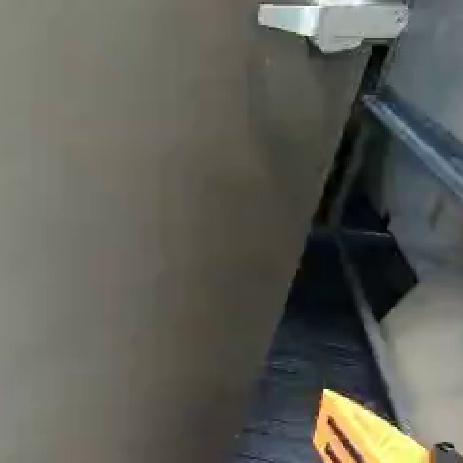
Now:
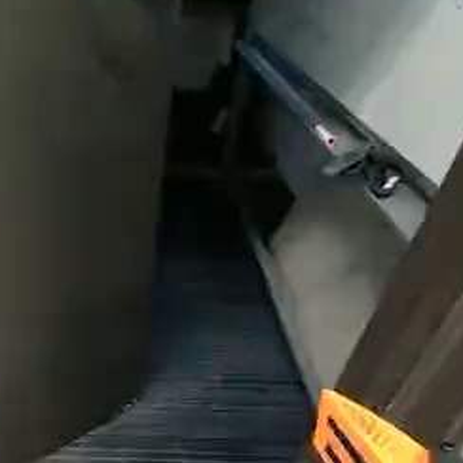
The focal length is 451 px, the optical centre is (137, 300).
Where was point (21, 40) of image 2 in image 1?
[169, 114]
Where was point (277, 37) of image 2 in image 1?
[419, 94]
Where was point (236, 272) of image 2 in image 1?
[340, 352]
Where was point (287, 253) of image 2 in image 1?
[408, 342]
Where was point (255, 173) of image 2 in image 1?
[364, 236]
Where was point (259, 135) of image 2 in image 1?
[369, 193]
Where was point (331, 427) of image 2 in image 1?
on the gripper
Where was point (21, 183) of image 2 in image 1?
[138, 277]
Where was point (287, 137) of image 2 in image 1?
[408, 201]
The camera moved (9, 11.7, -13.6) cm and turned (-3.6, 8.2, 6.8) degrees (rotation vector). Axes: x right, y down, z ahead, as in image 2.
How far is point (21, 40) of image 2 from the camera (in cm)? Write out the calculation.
Match in image 1: (169, 114)
Lens distortion: small
Without the rotation = (169, 114) rotated by (3.6, -8.2, -6.8) degrees = (80, 80)
Disparity in x = 80 - 21 = 59 px
Pixels from centre = 80 - 137 = -57 px
Depth = (focal length × move right - pixels from centre × move ahead) / disparity = (451 × 9 - (-57) × (-13.6)) / 59 = (4059 - 775.2) / 59 = 3283.8 / 59 = 55.7 cm
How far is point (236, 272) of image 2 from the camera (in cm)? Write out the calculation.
Match in image 1: (340, 352)
Lens distortion: small
Without the rotation = (340, 352) rotated by (3.6, -8.2, -6.8) degrees = (269, 302)
Disparity in x = 269 - 236 = 33 px
Pixels from centre = 269 - 137 = 132 px
Depth = (focal length × move right - pixels from centre × move ahead) / disparity = (451 × 9 - 132 × (-13.6)) / 33 = (4059 - (-1795.2)) / 33 = 5854.2 / 33 = 177.4 cm
